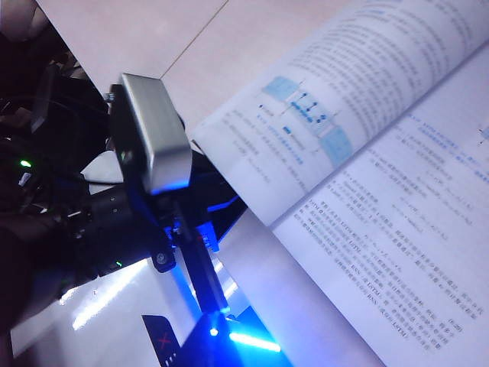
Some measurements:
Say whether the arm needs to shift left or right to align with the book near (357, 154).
I'd say right.
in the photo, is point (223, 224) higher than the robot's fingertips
Yes.
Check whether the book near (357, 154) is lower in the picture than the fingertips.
No.
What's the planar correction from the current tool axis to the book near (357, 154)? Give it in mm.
Shift 96 millimeters to the right and 52 millimeters down.
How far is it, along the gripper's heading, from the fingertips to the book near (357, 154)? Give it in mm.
Approx. 203 millimeters.
